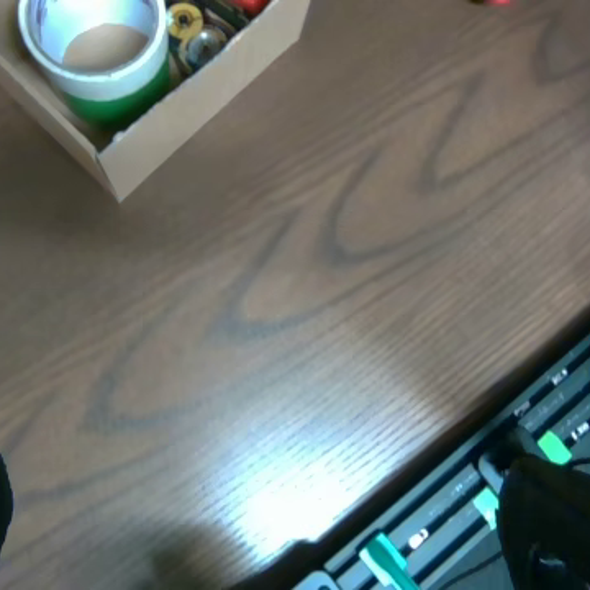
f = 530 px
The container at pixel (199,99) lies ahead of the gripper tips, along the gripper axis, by 29.4 cm.
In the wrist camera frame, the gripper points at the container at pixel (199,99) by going up.
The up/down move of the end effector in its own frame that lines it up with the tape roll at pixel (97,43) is 6.8 cm up.
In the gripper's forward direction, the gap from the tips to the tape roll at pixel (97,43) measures 37.2 cm.
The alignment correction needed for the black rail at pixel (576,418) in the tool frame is 23.6 cm to the right and 17.6 cm down.
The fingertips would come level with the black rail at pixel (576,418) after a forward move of 23.5 cm.
